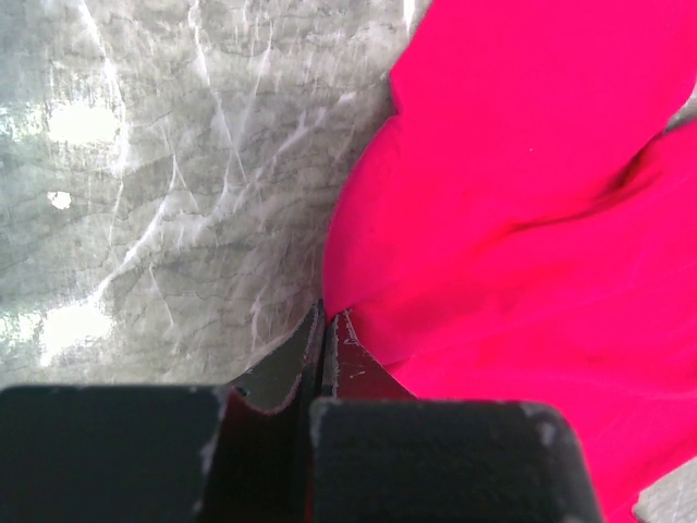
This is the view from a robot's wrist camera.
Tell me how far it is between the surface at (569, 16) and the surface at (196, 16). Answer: 16.9 cm.
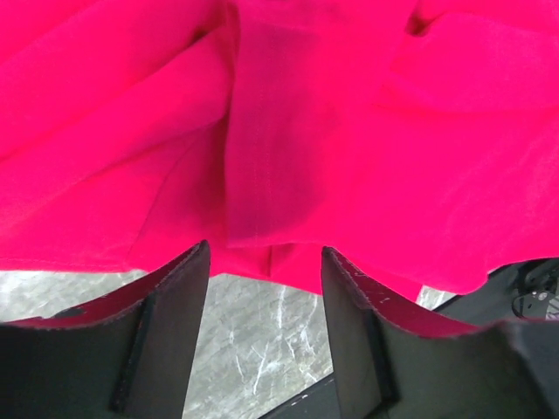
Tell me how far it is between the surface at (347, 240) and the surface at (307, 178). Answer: 5.9 cm.
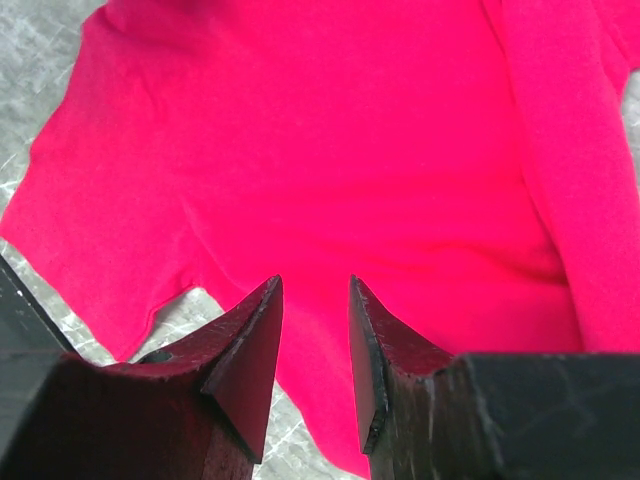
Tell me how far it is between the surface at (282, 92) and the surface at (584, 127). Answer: 18.1 cm.
